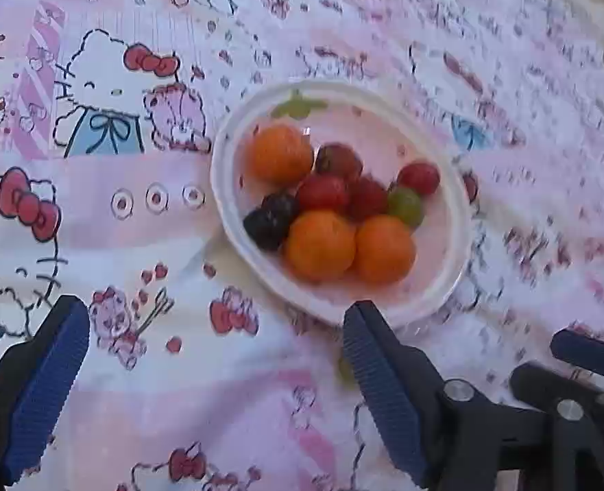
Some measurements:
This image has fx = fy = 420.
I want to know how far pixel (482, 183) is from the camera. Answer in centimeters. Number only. 34
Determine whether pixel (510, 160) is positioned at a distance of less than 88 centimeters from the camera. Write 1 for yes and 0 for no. 1
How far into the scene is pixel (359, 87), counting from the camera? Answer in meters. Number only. 0.33
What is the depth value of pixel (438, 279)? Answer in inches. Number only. 11
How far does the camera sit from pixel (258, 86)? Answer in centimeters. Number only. 32
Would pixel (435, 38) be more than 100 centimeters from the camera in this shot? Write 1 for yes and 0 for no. 0
